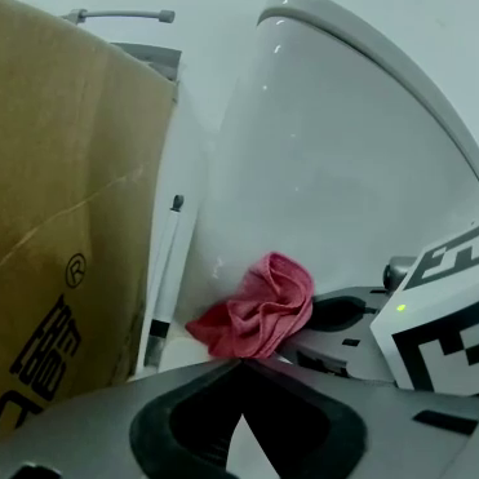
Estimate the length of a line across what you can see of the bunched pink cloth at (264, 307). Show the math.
Actual size ≈ 11.2 cm
Edges: (210, 355), (306, 271)
Size in the image = √((306 - 210)² + (355 - 271)²) = 128 px
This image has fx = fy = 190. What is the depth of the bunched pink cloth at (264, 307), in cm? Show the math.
Distance = focal length · actual size / size in the image = 190 · 11.2 / 128 = 16.6 cm
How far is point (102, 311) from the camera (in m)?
0.224
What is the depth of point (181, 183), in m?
0.330
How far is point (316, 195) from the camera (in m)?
0.139
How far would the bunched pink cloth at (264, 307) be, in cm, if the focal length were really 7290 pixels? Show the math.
Distance = focal length · actual size / size in the image = 7290 · 11.2 / 128 = 637.9 cm
